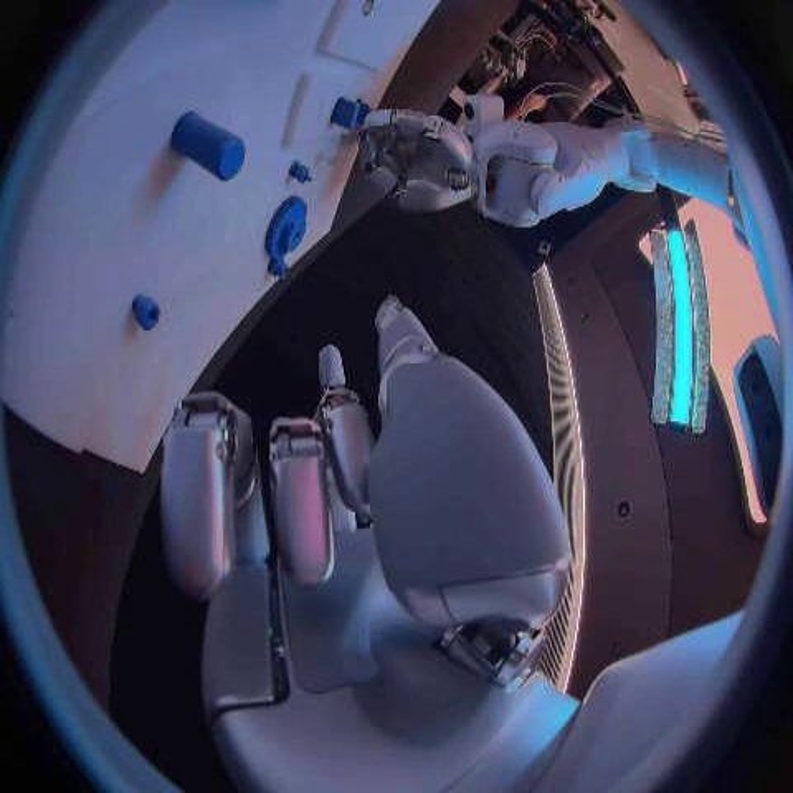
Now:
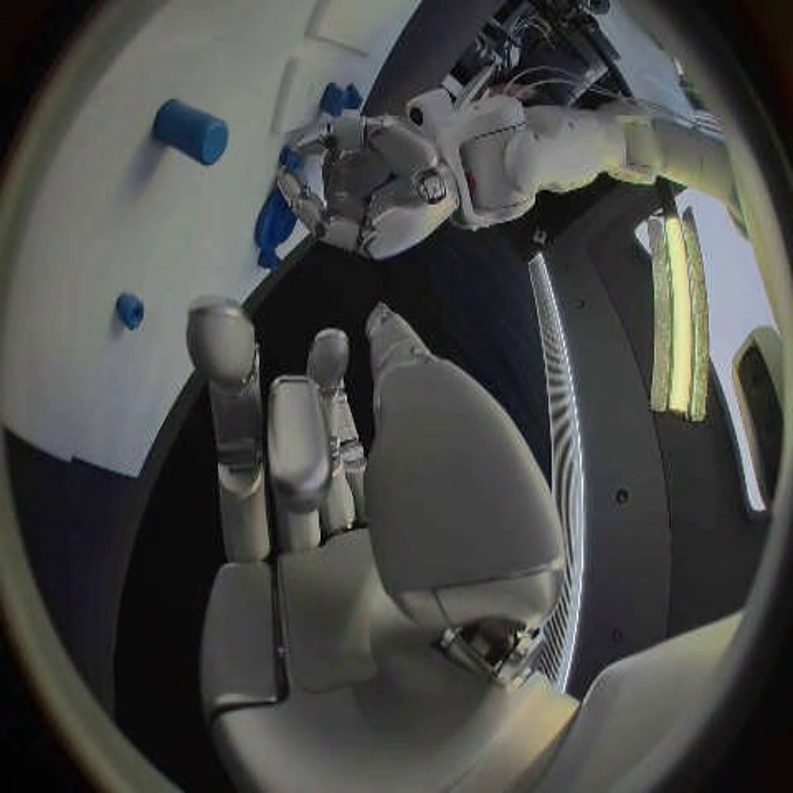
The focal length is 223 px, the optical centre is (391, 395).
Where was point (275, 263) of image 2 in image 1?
[284, 271]
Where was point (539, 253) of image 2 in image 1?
[544, 266]
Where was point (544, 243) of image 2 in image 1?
[548, 255]
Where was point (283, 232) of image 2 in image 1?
[292, 241]
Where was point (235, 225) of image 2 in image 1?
[247, 234]
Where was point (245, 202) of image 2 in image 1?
[257, 212]
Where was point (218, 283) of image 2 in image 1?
[230, 289]
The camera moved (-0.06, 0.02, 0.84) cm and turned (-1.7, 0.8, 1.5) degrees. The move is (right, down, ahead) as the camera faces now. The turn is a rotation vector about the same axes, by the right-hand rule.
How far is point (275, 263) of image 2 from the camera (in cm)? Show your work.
In image 1: (284, 271)
Lens distortion: too large to triangulate
Estimated depth ≈ 22.2 cm
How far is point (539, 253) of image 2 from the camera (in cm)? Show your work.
In image 1: (544, 266)
Lens distortion: too large to triangulate
Estimated depth ≈ 224.8 cm
